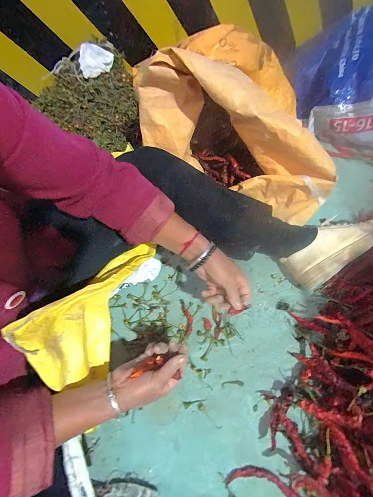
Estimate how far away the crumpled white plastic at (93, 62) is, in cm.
62.6
